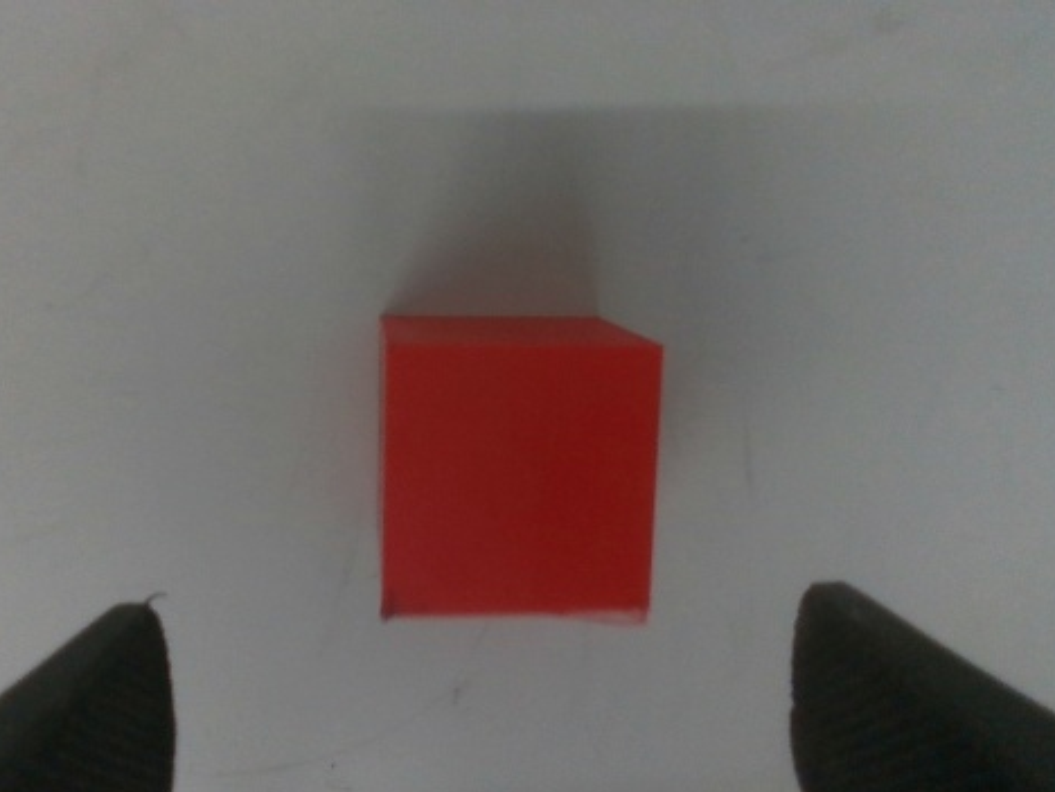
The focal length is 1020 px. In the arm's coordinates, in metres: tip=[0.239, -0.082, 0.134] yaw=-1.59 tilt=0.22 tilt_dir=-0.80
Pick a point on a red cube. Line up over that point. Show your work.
Red cube: at (517, 463)
Going straight down, the gripper lands at: (423, 529)
Gap right in the image ≈ 0.016 m
Gap up in the image ≈ 0.010 m
Image right, in the arm's axes = (cos(yaw), sin(yaw)) = (cos(-1.59), sin(-1.59)) = (-0.019, -1.000)
Image up, in the arm's axes = (-sin(yaw), cos(yaw)) = (1.000, -0.019)
Move = gap right × image right + gap up × image up = 0.016 × (-0.019, -1.000) + 0.010 × (1.000, -0.019) = (0.010, -0.016) m
Target = tip + move = (0.239, -0.082) + (0.010, -0.016) = (0.249, -0.098) m
Distance to move = √(0.010² + (-0.016)²) = 0.019 m
Lined up to begin with (within 0.02 m)? 0.019 < 0.02, so yes
